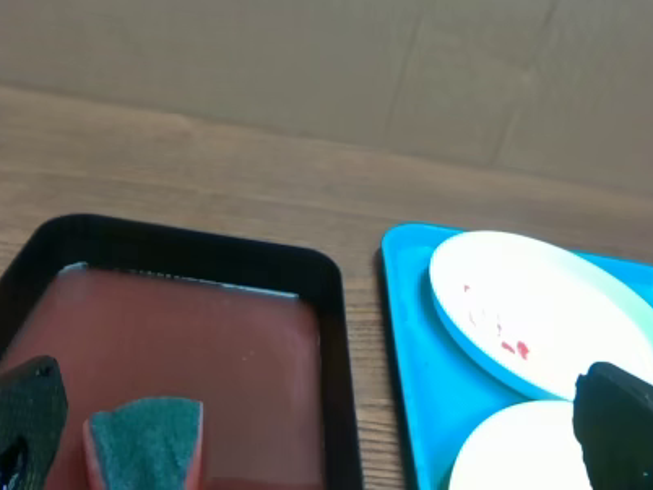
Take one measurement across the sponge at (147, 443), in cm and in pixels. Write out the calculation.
Real size ≈ 4.9 cm
Endpoints: (85, 443), (200, 443)
Size in pixels = 200 - 85 = 115 px
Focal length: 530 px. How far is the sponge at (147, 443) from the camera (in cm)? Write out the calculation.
Distance from the camera = focal length × real size / size in pixels = 530 × 4.9 / 115 = 22.6 cm
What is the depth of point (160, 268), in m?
0.349
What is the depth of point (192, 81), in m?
0.586
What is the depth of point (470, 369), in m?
0.346
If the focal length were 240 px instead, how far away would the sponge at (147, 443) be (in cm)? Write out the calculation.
Distance from the camera = focal length × real size / size in pixels = 240 × 4.9 / 115 = 10.2 cm
